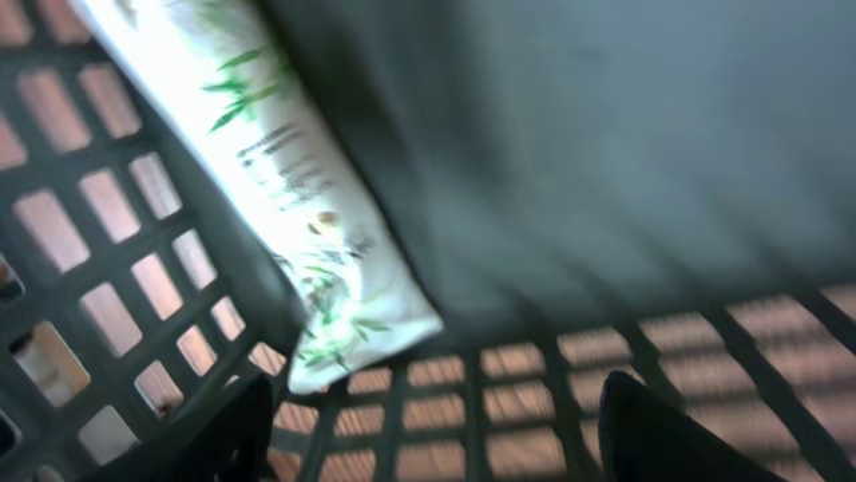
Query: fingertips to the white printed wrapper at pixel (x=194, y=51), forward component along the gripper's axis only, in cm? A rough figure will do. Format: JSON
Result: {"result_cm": 7}
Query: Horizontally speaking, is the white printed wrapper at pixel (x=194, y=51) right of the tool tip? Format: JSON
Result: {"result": false}
